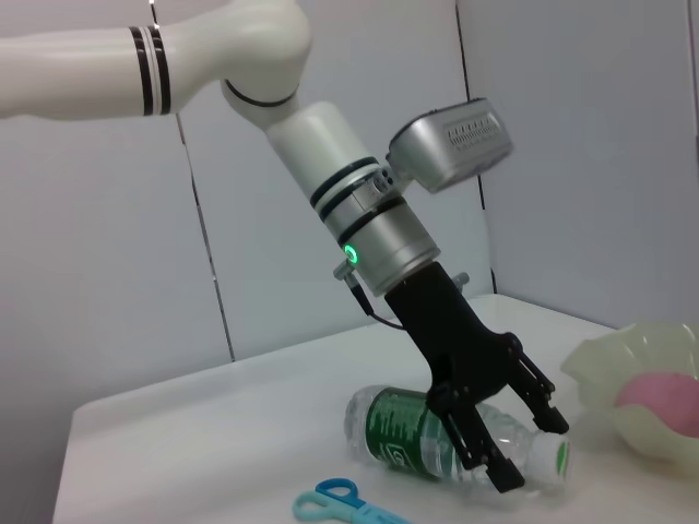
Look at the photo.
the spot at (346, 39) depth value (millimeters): 889
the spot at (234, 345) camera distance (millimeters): 914
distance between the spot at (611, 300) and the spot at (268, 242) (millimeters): 444
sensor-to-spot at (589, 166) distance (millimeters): 746
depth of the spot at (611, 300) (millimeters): 762
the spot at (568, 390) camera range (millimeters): 629
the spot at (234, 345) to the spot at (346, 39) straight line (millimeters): 442
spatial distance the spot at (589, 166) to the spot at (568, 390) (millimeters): 264
